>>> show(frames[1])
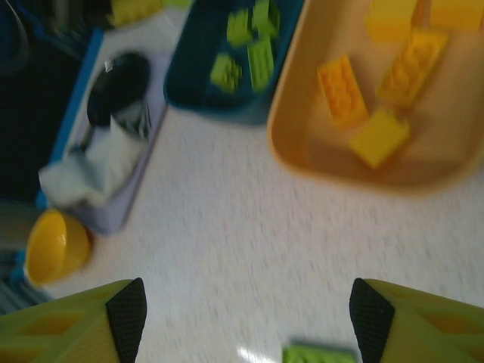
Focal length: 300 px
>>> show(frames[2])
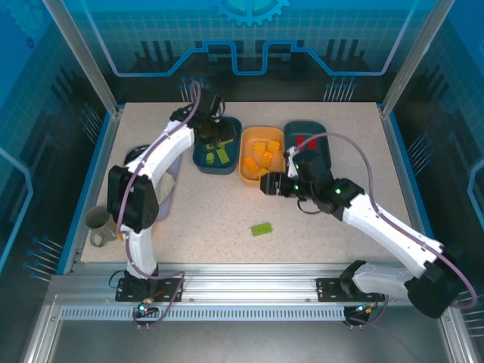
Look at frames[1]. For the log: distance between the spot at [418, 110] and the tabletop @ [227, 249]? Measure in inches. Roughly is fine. Around 9 inches
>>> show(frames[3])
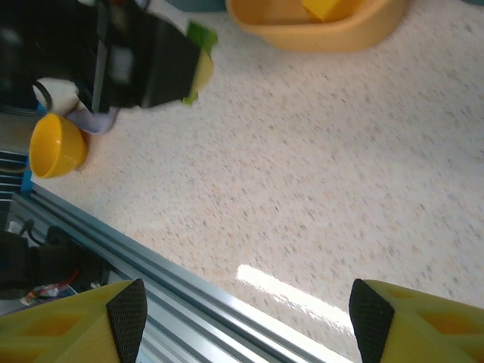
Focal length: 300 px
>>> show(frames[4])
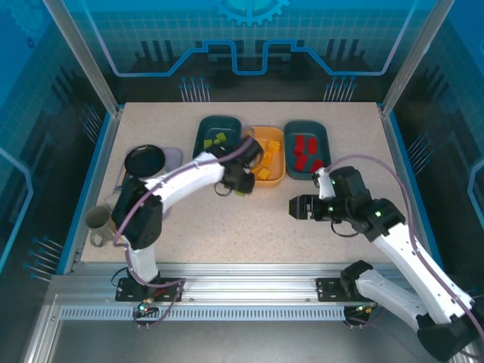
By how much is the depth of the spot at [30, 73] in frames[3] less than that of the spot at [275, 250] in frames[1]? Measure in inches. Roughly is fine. 6 inches
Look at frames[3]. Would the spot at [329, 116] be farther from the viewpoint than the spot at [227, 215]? No
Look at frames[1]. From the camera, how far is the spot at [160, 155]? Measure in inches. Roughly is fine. Around 17 inches
